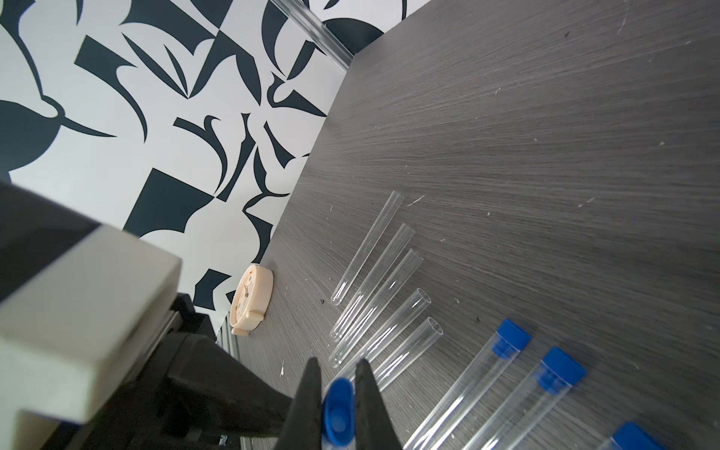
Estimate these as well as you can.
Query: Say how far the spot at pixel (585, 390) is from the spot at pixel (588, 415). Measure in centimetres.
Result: 1.0 centimetres.
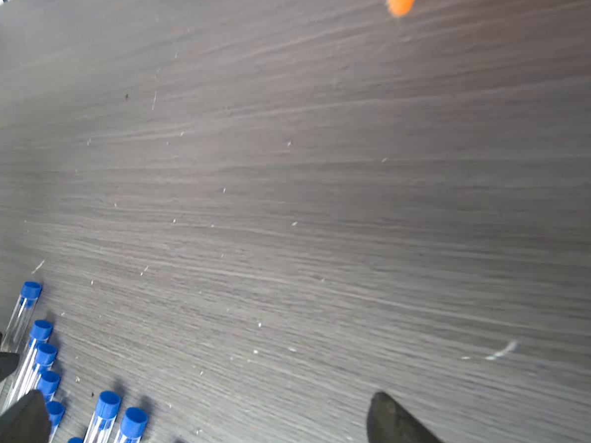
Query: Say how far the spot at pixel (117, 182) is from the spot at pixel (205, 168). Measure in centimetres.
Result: 9.6 centimetres.
